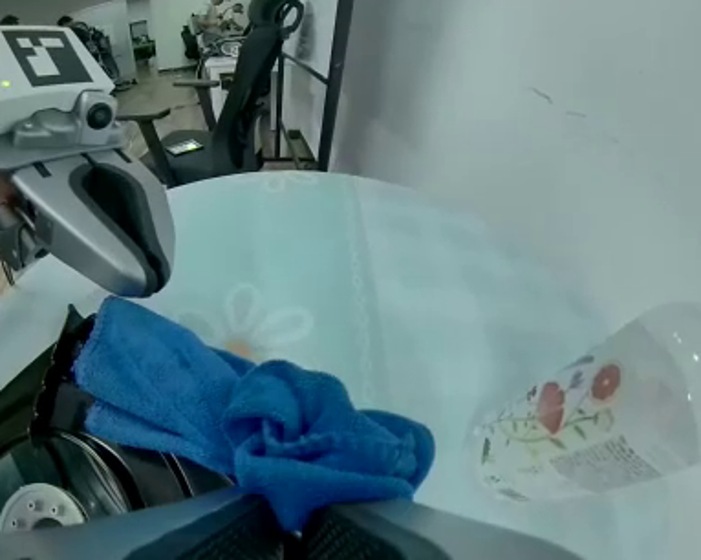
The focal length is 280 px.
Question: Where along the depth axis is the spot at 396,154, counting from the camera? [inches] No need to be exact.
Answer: About 42 in

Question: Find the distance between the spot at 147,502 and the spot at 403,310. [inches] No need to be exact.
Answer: About 11 in

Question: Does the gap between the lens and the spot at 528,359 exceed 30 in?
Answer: No

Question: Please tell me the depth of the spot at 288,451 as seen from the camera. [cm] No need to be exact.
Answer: About 8 cm

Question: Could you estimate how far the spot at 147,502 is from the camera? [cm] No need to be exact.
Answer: About 8 cm

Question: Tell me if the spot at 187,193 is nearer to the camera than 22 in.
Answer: Yes

